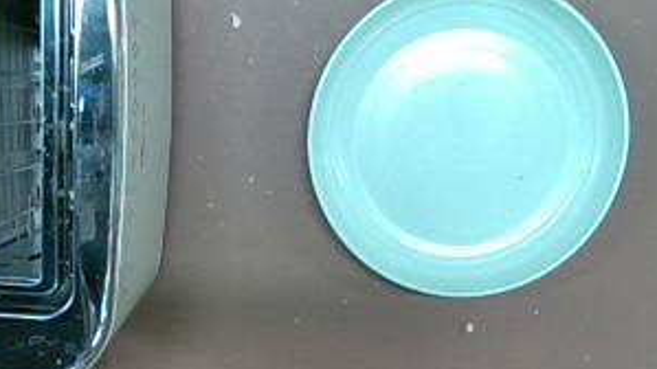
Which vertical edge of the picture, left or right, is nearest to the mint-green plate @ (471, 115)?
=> Right.
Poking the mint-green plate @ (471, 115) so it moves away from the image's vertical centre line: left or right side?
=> Left.
